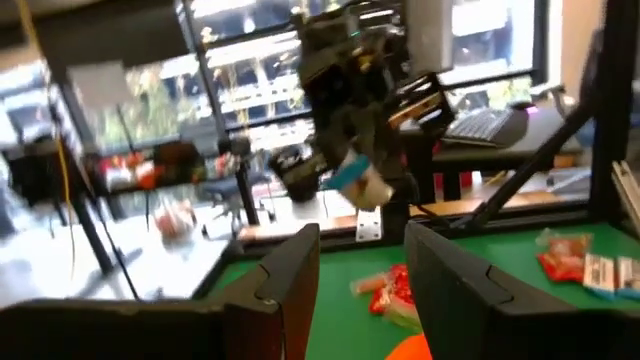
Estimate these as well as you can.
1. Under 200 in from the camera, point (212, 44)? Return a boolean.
true
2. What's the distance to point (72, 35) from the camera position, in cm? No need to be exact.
Roughly 298 cm from the viewpoint.
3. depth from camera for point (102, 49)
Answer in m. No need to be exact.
It's about 3.00 m away.
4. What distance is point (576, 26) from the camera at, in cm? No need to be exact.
Estimated at 251 cm.
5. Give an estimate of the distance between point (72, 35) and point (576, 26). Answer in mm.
Roughly 4342 mm.
